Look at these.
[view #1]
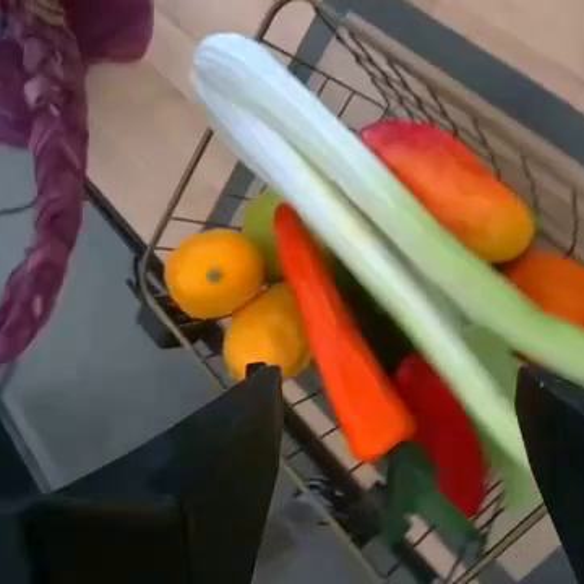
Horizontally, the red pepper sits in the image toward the right.
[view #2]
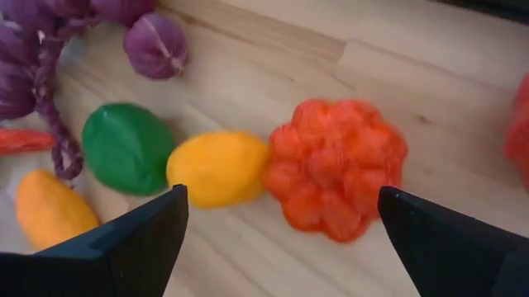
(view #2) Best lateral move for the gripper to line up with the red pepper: left.
